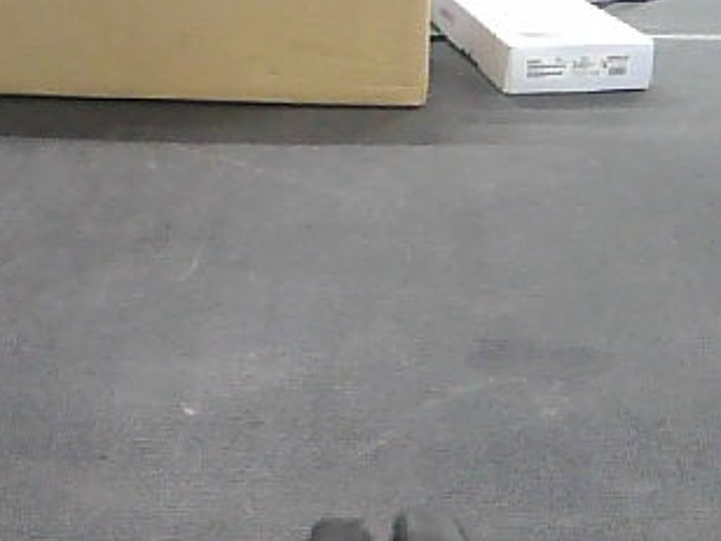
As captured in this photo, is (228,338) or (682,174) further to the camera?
(682,174)

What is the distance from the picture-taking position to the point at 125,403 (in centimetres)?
52.1

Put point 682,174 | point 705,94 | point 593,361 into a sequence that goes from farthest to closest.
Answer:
point 705,94 → point 682,174 → point 593,361

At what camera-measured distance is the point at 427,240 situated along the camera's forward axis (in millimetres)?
718

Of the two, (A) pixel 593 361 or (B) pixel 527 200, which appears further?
(B) pixel 527 200

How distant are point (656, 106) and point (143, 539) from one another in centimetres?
73.9

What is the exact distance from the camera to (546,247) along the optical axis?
2.327 feet

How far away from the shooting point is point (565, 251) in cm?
70.0

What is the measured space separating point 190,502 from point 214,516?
1.4 cm

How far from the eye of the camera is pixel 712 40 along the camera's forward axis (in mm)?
1321

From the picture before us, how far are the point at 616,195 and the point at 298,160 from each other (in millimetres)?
238

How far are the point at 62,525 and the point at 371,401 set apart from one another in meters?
0.152

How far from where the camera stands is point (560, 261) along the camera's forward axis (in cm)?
68.8

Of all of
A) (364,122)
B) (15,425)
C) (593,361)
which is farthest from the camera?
(364,122)

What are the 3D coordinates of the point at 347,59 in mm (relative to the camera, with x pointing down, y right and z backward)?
(-182, -10, -1010)

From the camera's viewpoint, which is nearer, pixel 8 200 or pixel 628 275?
pixel 628 275

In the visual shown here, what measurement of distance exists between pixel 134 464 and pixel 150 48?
61.3cm

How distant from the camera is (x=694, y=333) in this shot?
0.590 meters

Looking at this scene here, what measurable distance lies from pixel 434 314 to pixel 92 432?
0.648 feet

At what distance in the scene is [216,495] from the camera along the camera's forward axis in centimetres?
45.2

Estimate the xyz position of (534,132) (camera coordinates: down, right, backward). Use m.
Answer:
(-0.113, 0.144, -0.951)

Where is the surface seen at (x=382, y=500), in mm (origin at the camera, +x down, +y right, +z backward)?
(89, 9, -448)

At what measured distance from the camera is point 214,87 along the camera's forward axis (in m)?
1.026
